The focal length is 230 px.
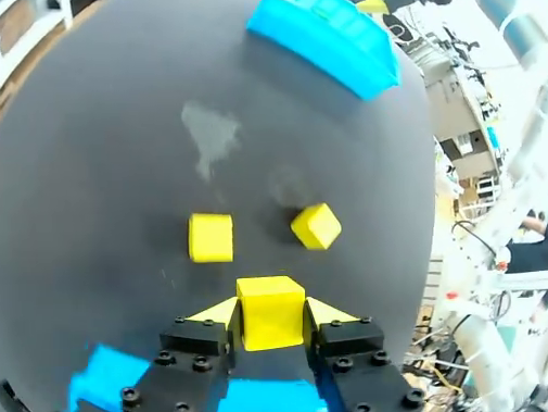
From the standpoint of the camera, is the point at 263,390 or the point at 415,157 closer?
the point at 263,390

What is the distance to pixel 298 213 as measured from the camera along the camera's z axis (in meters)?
0.232

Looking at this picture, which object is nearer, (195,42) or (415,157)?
(195,42)

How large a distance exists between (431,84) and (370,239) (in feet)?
7.138

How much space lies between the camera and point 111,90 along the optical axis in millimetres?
160

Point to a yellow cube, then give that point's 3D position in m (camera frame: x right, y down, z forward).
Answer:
(270, 323), at (-0.001, 0.056, 0.098)

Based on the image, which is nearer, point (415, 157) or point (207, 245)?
point (207, 245)

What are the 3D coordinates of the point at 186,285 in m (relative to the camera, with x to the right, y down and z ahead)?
(-0.073, 0.065, 0.171)

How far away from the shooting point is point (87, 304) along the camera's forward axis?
0.126 metres

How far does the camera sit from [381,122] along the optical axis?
1.105 feet

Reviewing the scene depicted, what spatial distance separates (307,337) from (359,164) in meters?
0.250

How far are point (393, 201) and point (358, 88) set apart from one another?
18.1cm

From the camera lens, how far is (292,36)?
24.4 cm

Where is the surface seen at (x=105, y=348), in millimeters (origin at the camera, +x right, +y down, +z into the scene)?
(-140, 117, 123)

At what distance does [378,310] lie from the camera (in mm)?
271

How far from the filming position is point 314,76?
28.1cm

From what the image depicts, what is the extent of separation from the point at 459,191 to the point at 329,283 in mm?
2336

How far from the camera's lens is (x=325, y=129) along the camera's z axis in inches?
10.62
